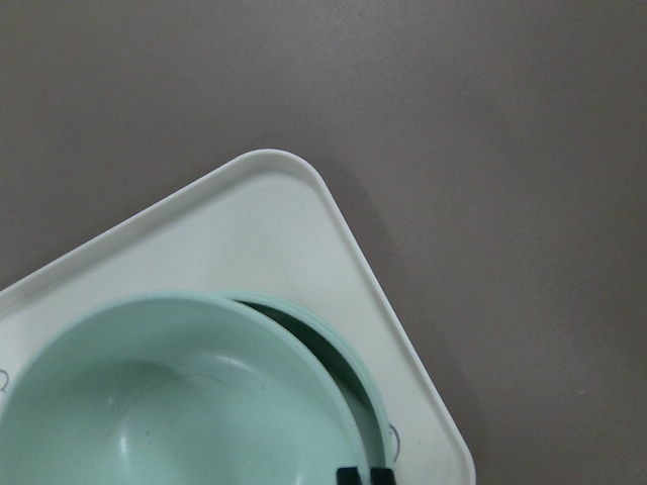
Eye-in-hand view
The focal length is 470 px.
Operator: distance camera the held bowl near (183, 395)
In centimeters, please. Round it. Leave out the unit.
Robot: 22
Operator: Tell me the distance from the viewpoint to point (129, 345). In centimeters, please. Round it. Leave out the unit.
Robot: 20
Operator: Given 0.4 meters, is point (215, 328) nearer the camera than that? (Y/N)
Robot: Y.
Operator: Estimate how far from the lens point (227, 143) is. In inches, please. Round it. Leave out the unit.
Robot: 10
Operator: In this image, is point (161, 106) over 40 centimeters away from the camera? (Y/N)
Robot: N.
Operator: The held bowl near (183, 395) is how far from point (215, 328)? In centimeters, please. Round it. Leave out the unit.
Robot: 4
